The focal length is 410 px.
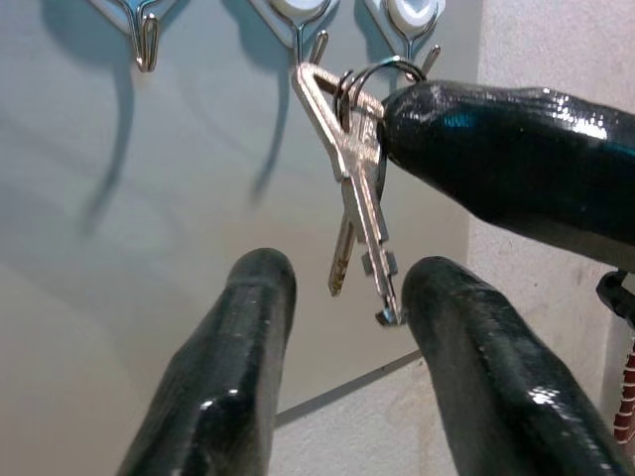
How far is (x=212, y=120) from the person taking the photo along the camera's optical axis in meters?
0.15

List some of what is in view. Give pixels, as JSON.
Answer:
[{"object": "steel ring", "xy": [386, 64]}]

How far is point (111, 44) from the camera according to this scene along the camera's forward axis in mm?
128

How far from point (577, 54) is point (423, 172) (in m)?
0.30

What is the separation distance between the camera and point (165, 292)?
15.5 cm

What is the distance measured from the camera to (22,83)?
118 mm

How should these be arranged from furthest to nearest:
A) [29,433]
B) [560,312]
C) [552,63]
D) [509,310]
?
1. [560,312]
2. [552,63]
3. [29,433]
4. [509,310]

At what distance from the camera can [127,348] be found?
0.15 metres

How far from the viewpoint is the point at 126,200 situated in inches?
5.54

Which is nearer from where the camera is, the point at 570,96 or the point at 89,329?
the point at 570,96

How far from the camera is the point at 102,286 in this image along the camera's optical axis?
142 millimetres

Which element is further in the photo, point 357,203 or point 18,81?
point 18,81

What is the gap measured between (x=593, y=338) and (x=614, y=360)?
0.06 metres

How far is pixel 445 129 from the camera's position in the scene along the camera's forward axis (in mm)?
82

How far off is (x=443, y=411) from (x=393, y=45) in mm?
171

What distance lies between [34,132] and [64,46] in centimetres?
2.9

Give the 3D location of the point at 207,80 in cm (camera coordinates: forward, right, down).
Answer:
(14.8, -4.4, -5.9)

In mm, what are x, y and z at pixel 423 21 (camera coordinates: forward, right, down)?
(190, 48, -105)
